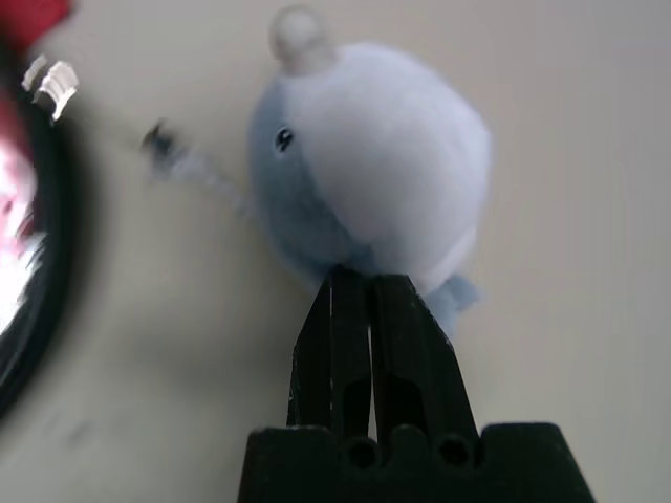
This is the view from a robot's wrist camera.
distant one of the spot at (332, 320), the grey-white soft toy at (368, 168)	grey-white soft toy at (368, 168)
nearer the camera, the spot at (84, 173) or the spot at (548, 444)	spot at (548, 444)
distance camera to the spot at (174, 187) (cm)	12
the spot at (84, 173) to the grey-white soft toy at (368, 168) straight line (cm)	8
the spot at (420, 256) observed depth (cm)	13
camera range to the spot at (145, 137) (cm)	11
